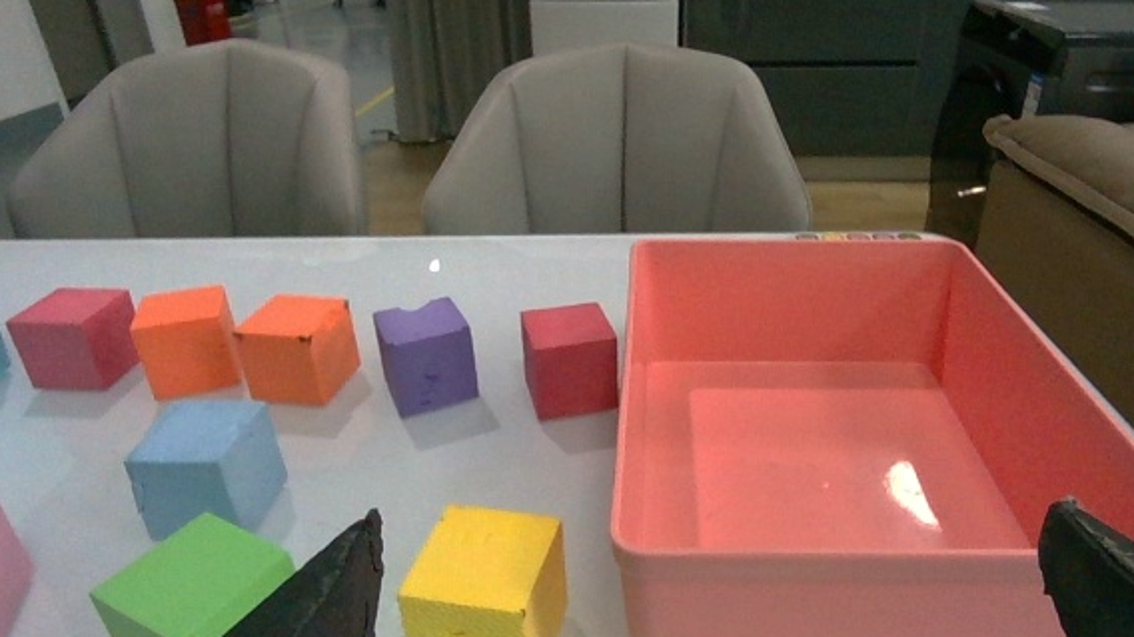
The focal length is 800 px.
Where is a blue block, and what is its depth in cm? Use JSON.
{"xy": [210, 456], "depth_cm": 44.0}
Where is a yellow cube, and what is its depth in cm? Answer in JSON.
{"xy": [486, 590], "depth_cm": 35.2}
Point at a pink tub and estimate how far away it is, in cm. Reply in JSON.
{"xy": [855, 432], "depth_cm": 55.4}
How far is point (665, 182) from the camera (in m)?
1.03
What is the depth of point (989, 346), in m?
0.52
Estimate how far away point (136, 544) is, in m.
0.47
